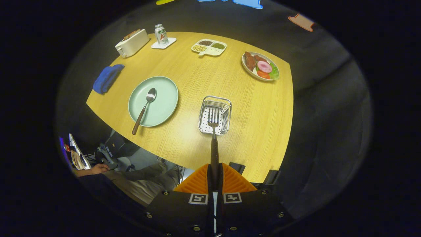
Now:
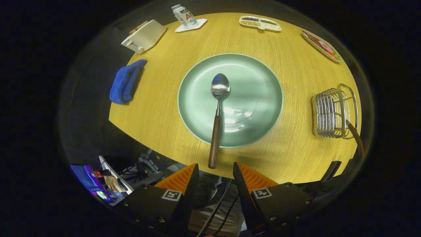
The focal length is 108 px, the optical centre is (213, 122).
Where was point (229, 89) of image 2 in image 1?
[154, 97]
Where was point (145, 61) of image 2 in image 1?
[123, 66]
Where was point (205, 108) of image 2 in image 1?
[140, 106]
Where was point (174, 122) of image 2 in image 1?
[125, 111]
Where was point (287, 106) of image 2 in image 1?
[183, 110]
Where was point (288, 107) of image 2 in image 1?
[183, 111]
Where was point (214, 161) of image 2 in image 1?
[135, 130]
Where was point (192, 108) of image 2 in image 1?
[135, 104]
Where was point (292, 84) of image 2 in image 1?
[193, 97]
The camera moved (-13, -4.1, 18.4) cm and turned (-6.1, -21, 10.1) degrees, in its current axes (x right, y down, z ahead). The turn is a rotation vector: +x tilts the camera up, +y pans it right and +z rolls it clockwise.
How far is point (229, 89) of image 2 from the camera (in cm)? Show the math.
Same point in image 1: (154, 97)
Lens distortion: too large to triangulate
Estimated depth ≈ 19.9 cm
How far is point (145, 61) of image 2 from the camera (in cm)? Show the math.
Same point in image 1: (123, 66)
Lens distortion: too large to triangulate
Estimated depth ≈ 30.2 cm
